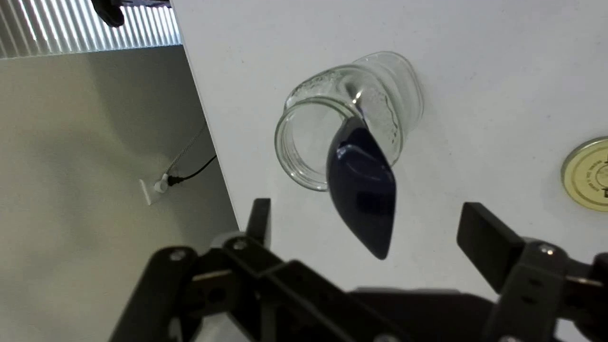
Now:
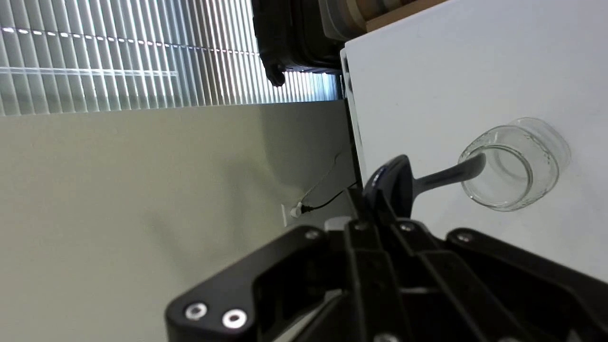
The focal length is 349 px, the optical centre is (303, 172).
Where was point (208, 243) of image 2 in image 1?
[32, 249]
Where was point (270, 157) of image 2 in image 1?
[114, 123]
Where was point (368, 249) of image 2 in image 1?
on the gripper
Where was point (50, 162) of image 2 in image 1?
out of view
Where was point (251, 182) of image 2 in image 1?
[90, 158]
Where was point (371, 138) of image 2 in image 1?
[217, 108]
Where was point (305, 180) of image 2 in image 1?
[170, 146]
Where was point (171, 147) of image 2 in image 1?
out of view
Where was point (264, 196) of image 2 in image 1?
[112, 174]
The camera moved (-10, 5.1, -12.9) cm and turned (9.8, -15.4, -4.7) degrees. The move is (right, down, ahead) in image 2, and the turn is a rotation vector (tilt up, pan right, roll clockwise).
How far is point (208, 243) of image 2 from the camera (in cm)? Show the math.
Match in image 1: (32, 249)
Lens distortion: small
Without the rotation = (32, 249) rotated by (-9.8, 15.4, 4.7) degrees = (144, 281)
Shift in x = 144 - 208 = -64 px
Pixels from centre = 144 - 303 = -159 px
Depth = (focal length * move right - pixels from centre * move ahead) / shift = (349 * (-10) - (-159) * (-12.9)) / (-64) = (-3490 - 2051.1) / (-64) = -5541.1 / (-64) = 86.6 cm
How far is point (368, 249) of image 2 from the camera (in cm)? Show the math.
Match in image 1: it moves with the camera, so can't triangulate
Estimated depth ~ 10.8 cm
